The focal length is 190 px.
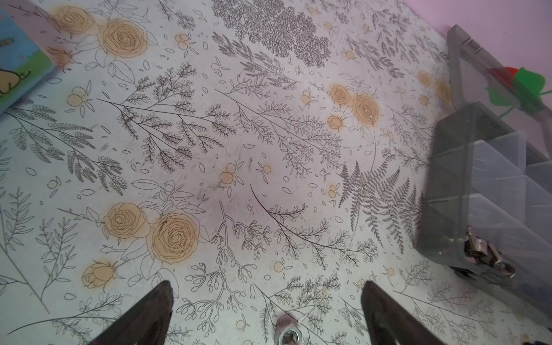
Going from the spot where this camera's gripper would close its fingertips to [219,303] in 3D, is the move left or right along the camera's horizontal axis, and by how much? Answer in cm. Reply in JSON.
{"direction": "left", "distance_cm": 4.1}

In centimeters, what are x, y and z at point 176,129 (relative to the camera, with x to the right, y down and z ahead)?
(-8.7, -4.6, 18.4)

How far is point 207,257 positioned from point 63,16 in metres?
0.241

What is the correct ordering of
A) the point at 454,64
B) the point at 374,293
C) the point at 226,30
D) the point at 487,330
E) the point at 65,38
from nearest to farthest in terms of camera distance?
the point at 374,293 < the point at 65,38 < the point at 226,30 < the point at 487,330 < the point at 454,64

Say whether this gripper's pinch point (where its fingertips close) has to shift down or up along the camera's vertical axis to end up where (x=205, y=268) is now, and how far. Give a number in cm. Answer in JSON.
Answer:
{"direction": "down", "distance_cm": 2.0}

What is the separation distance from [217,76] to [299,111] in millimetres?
98

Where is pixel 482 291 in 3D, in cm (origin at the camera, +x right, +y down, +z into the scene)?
(28.2, 13.5, 25.4)

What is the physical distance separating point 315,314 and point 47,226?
23.3 cm

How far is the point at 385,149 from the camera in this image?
25.5 cm

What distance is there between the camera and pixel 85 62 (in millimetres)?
173

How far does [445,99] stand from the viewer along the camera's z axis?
314 mm

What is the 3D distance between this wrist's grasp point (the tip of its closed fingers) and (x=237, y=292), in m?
0.092

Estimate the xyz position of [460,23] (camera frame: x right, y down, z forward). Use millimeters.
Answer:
(349, -268, 353)

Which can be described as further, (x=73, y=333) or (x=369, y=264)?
(x=369, y=264)

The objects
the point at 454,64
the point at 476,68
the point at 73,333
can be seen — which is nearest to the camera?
the point at 73,333

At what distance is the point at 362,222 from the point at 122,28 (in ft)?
1.023

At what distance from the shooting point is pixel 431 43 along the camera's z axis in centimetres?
33.3

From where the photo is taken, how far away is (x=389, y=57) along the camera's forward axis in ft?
0.966

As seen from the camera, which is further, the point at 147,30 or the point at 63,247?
the point at 147,30

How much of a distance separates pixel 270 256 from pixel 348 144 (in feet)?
0.510

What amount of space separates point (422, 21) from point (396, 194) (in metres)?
0.310

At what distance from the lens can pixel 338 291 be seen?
199 mm

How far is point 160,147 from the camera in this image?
0.581ft

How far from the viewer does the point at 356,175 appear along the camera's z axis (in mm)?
233

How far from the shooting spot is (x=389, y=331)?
77 millimetres

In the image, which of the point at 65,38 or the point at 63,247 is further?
the point at 65,38

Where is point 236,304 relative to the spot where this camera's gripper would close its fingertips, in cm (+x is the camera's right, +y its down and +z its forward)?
(-2.7, 5.0, 7.6)
